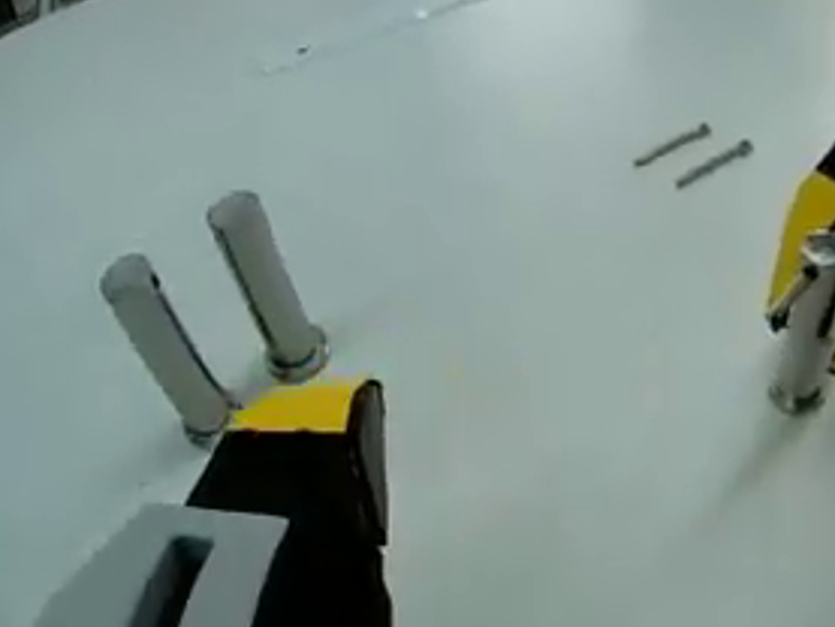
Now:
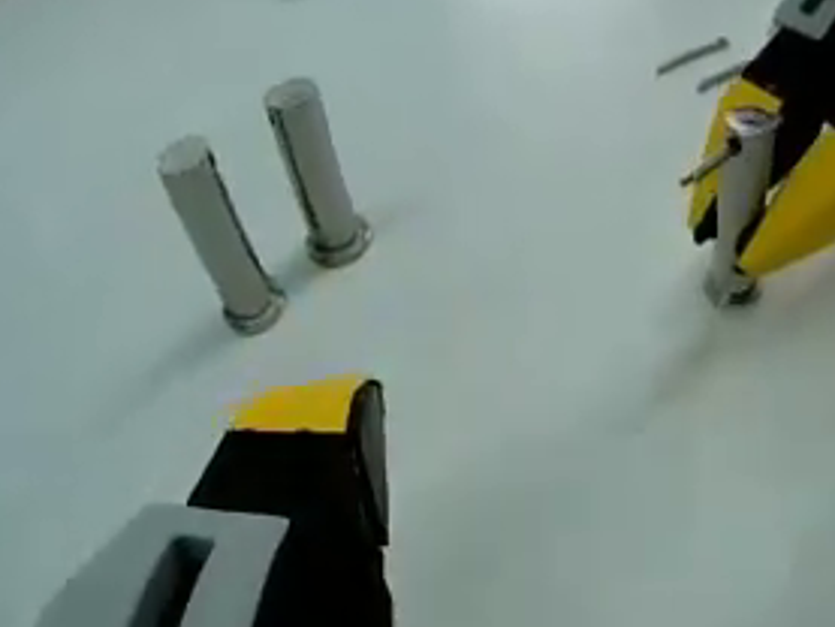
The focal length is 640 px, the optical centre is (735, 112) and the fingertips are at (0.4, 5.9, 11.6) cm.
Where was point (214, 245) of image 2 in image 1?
[164, 363]
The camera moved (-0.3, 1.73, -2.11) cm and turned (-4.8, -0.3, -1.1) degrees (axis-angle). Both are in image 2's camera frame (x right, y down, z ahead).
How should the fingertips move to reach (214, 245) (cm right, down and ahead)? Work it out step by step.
Match in image 1: (164, 363)
Lens distortion: too large to triangulate
Estimated depth: about 14.0 cm
Right of the camera: about -15.5 cm
Down from the camera: about 3.9 cm
Offset = (right, down, depth) - fingertips = (-15.5, 3.9, 14.0) - (0.4, 5.9, 11.6) = (-15.9, -2.0, 2.4) cm
Would the fingertips close on that exact spot? no
